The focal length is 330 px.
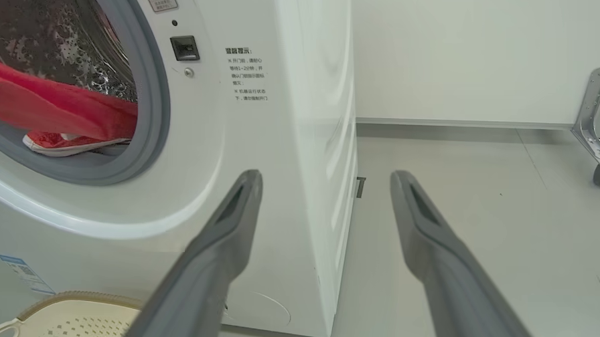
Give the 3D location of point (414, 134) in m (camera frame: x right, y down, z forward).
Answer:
(0.339, -0.101, 0.966)

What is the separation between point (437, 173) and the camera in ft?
2.678

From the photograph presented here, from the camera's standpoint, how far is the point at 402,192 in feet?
0.315

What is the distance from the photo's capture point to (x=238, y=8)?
0.748 ft

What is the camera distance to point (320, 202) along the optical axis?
0.384m

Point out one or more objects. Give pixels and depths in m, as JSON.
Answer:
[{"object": "machine", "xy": [260, 144], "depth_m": 0.297}]

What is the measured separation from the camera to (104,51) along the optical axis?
54.1 cm

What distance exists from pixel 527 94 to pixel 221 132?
797mm

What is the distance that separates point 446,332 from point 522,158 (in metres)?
0.933

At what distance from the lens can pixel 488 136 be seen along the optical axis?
924 mm

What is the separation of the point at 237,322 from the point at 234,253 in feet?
1.600

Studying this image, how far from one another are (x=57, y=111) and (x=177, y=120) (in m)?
0.104

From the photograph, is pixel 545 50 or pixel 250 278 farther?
pixel 545 50

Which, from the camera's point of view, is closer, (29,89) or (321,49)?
(29,89)

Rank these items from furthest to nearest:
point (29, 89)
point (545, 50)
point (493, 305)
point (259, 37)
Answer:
1. point (545, 50)
2. point (29, 89)
3. point (259, 37)
4. point (493, 305)

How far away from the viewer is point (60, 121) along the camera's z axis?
314mm

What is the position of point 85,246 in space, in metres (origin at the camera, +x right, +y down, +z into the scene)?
(-0.297, 0.108, 0.468)

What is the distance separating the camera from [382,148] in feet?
3.029
